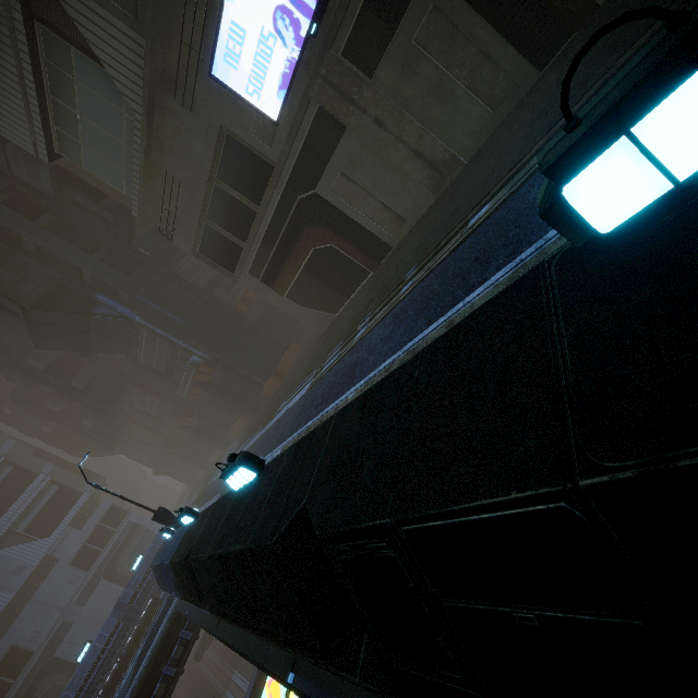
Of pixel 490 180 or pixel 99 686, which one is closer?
pixel 490 180

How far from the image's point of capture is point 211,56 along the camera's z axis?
42.0 ft

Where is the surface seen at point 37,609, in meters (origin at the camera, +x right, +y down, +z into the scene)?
(-37.03, 30.93, 41.50)

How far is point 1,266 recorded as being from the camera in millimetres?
23688

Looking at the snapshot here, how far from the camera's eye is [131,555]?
157 ft

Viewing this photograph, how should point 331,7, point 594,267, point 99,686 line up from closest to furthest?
point 594,267
point 331,7
point 99,686

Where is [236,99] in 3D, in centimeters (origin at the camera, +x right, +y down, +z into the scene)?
(-442, -975, 1366)

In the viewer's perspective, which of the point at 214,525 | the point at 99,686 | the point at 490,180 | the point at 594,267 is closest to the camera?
the point at 594,267

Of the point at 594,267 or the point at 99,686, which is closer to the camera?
the point at 594,267

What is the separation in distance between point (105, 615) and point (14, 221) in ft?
156

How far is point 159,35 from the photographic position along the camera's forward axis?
12.8 meters

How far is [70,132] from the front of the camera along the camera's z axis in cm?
1761

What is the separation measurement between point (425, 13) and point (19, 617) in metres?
65.2

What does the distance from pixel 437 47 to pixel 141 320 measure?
83.3ft

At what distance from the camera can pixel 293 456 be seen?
4.00 metres

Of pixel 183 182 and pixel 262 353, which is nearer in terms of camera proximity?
pixel 183 182

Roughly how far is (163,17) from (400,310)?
44.7ft

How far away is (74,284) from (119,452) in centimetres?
4092

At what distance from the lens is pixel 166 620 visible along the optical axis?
16.4 metres

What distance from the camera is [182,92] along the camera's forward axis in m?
14.9

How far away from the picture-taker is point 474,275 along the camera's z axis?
7281mm

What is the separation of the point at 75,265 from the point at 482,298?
28745mm

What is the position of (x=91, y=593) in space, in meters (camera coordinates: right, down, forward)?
(-32.75, 31.09, 44.31)
